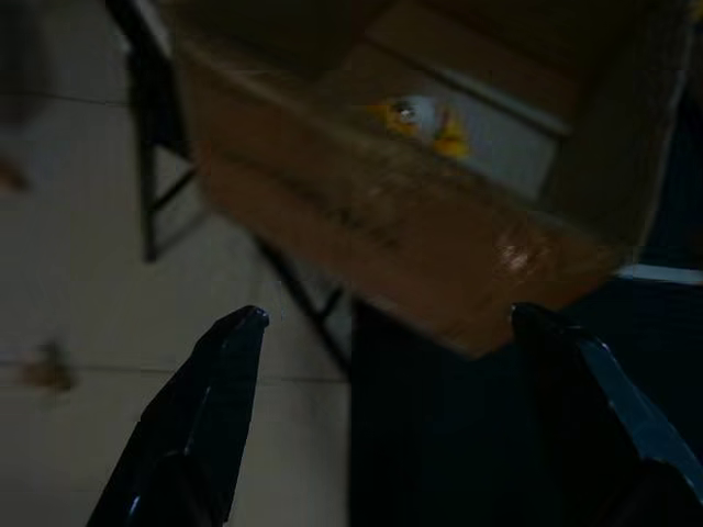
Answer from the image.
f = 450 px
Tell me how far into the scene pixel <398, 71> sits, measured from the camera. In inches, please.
about 18.5 in
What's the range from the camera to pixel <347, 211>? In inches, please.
about 11.6 in
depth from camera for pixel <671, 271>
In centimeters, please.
about 98.0 cm
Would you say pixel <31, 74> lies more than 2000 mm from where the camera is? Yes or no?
no
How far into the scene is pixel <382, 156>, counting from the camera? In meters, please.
about 0.240 m
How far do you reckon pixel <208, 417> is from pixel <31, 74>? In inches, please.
about 43.4 in
